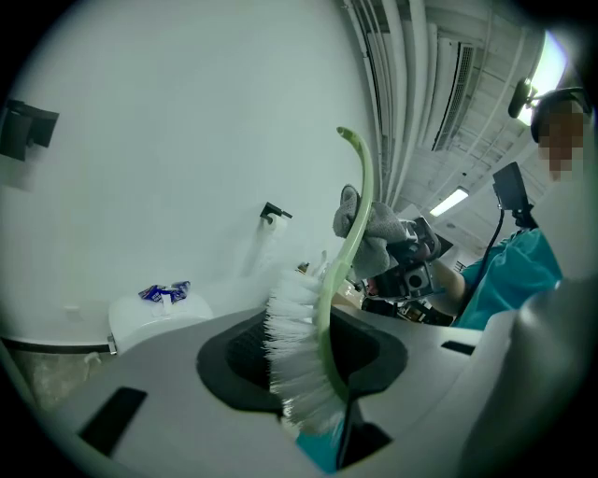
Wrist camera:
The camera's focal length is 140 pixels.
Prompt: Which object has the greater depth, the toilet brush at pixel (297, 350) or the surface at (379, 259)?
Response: the surface at (379, 259)

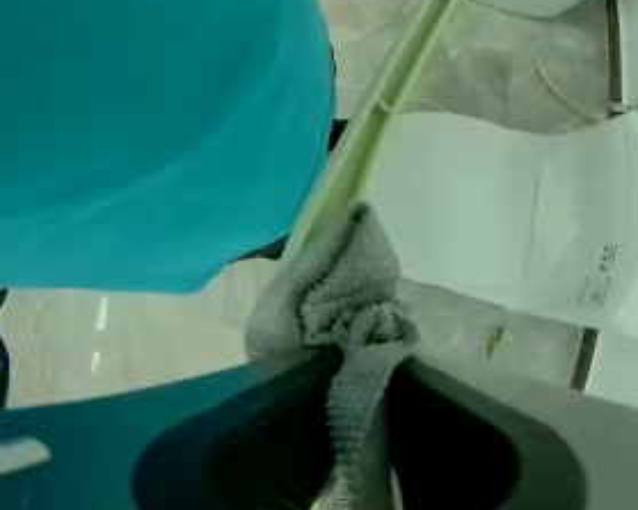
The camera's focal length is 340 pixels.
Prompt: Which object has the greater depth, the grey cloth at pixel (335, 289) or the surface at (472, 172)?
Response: the surface at (472, 172)

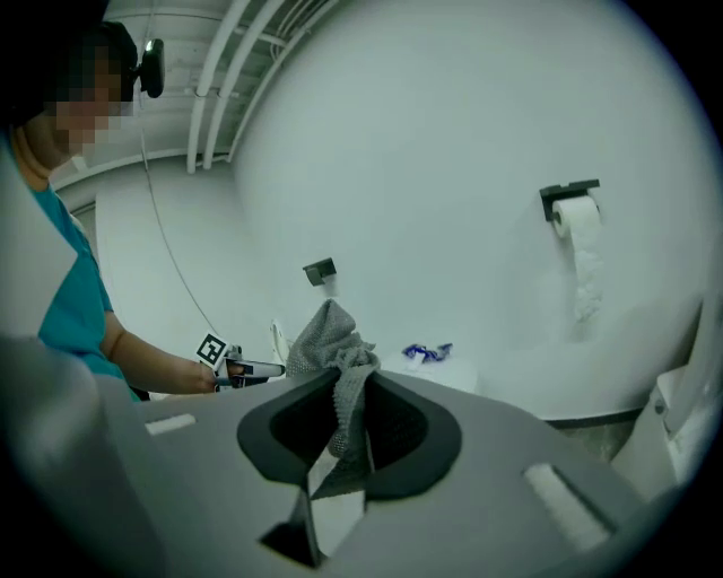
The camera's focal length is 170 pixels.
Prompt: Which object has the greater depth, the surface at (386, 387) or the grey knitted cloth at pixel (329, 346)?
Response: the grey knitted cloth at pixel (329, 346)

